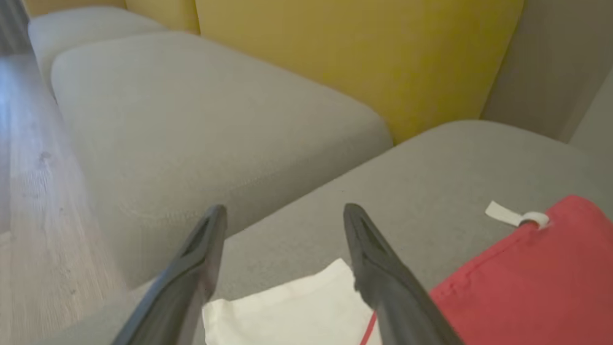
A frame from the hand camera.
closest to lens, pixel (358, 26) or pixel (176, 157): pixel (176, 157)
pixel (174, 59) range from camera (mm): 868
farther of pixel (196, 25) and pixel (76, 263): pixel (196, 25)
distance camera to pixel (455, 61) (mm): 615
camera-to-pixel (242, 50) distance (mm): 1092
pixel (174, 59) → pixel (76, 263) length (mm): 621
